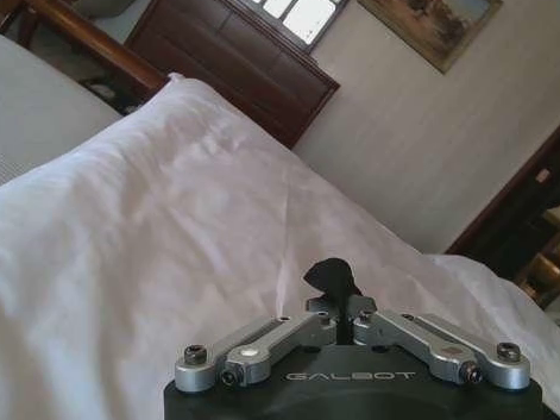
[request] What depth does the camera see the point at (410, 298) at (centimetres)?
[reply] It's about 96 cm away.
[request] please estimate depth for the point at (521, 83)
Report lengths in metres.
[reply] 3.25 m from the camera.
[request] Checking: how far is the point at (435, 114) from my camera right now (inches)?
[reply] That's 131 in.
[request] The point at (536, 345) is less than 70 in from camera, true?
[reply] yes
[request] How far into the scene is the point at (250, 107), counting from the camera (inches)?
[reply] The camera is 113 in from the point at (250, 107).
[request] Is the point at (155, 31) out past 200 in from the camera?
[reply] no
